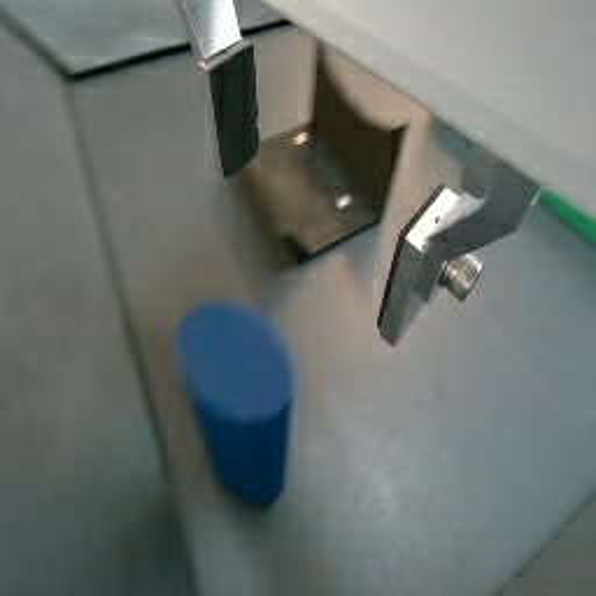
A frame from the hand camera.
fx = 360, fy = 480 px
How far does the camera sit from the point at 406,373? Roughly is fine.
26 centimetres
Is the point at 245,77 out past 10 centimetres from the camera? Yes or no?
yes
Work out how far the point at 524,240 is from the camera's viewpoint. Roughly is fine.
33 centimetres
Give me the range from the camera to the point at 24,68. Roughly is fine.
36 centimetres
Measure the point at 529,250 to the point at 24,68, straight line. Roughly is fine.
50 centimetres
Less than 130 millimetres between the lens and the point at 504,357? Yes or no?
no
